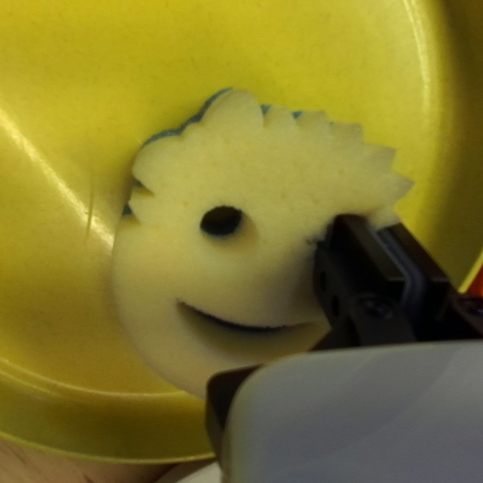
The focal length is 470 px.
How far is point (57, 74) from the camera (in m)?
0.166
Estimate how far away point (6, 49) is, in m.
0.163
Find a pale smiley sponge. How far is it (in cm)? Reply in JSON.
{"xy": [249, 176], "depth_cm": 14.3}
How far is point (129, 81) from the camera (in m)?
0.167
